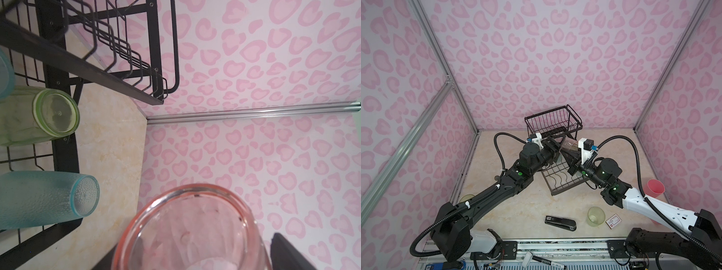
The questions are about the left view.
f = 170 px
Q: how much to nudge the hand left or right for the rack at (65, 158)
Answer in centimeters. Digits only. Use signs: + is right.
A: -26
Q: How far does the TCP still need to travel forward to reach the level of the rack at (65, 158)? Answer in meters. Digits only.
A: 0.21
